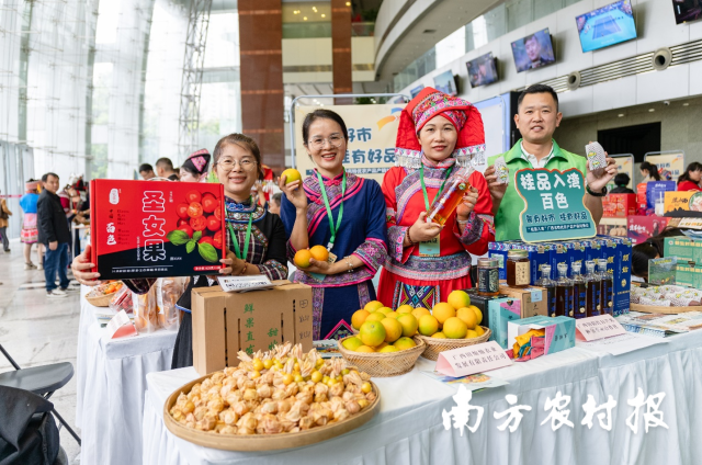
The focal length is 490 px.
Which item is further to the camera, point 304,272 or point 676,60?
point 676,60

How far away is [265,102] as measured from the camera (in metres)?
9.30

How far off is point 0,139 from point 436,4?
37.9 ft

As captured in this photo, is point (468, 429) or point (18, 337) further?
point (18, 337)

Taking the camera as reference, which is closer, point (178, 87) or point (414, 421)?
point (414, 421)

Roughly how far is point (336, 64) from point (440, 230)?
956 cm

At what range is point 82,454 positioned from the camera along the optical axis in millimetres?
1939

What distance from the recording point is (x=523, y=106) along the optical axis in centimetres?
220

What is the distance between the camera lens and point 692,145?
9.06 metres

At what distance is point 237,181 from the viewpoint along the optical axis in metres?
1.77

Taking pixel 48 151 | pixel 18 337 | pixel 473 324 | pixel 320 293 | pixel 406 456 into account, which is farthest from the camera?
pixel 48 151

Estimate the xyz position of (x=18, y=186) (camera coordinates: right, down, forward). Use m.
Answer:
(-8.98, -1.23, 13.19)

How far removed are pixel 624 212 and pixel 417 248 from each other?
4707 mm

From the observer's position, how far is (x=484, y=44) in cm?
1221

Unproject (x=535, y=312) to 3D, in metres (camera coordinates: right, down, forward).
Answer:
(0.61, 0.26, 1.62)

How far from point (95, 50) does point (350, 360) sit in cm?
1781

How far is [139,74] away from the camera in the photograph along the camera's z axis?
711 inches

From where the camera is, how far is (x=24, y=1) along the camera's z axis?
12.5 m

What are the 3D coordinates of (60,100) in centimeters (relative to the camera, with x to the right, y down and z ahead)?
(-860, -392, 1449)

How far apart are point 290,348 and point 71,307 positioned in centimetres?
564

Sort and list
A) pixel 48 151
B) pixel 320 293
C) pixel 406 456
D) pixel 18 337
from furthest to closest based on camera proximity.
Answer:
pixel 48 151 → pixel 18 337 → pixel 320 293 → pixel 406 456

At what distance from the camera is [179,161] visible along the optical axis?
18500 mm

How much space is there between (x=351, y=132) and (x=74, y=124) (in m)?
14.0
